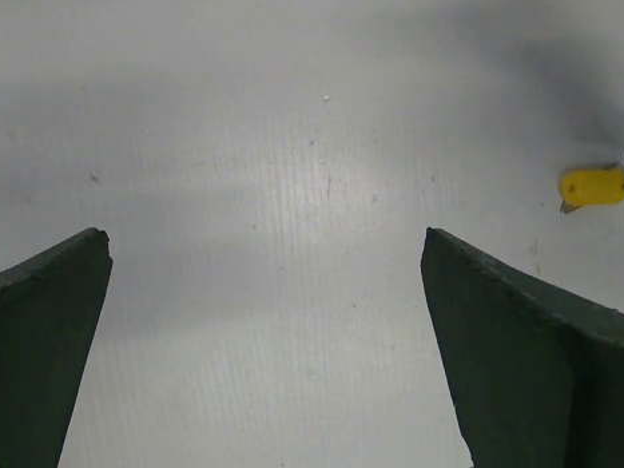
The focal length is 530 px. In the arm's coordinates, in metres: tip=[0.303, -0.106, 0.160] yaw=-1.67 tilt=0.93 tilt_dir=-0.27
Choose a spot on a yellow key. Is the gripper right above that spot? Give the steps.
Yellow key: at (584, 187)
Going straight down, the gripper lands at: (214, 215)
Offset right in the image ≈ 0.233 m
Offset up in the image ≈ 0.016 m
Image right, in the arm's axes = (cos(yaw), sin(yaw)) = (cos(-1.67), sin(-1.67)) = (-0.099, -0.995)
Image up, in the arm's axes = (-sin(yaw), cos(yaw)) = (0.995, -0.099)
Move = offset right × image right + offset up × image up = 0.233 × (-0.099, -0.995) + 0.016 × (0.995, -0.099) = (-0.007, -0.233) m
Goal = tip + move = (0.303, -0.106) + (-0.007, -0.233) = (0.296, -0.339) m
Length of the move = √((-0.007)² + (-0.233)²) = 0.233 m
Lined up (within 0.02 m)? 0.233 ≥ 0.02, so no
